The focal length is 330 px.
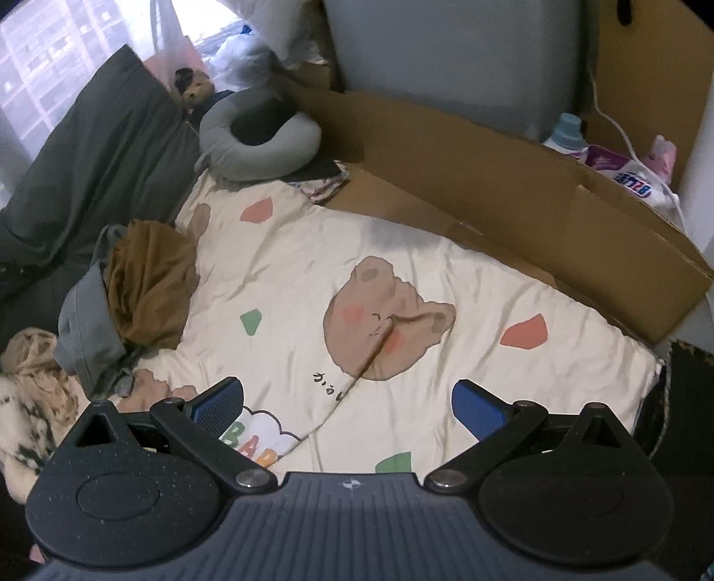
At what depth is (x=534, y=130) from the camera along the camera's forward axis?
45.0cm

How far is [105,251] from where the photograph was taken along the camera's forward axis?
61.1 cm

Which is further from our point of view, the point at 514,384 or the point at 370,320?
the point at 370,320

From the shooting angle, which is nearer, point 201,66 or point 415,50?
point 415,50

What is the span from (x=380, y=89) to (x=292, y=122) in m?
0.222

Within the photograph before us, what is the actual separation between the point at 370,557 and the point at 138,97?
87.8 centimetres

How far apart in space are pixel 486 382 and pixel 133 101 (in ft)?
2.989

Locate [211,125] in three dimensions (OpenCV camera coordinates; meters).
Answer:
(-0.336, -0.422, 0.638)

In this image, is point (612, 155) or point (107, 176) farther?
point (107, 176)

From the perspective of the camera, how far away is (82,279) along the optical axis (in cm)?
51.8

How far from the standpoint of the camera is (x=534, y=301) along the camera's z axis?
48.1 centimetres

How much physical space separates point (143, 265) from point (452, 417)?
2.035 feet

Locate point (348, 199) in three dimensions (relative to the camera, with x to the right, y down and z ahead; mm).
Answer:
(-15, -245, 730)

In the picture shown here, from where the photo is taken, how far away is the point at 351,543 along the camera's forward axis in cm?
4.1

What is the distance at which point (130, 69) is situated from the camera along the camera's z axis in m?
0.494

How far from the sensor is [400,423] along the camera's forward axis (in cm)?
42.9

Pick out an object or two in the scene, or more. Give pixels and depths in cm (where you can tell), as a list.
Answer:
- grey neck pillow (259, 143): 67.2 cm
- crumpled brown garment (150, 286): 56.3 cm
- cream printed sheet (290, 268): 60.5 cm
- grey-blue garment (87, 322): 47.7 cm
- dark green duvet (89, 179): 52.7 cm
- beige garment (31, 358)

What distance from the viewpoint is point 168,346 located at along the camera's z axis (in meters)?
0.561
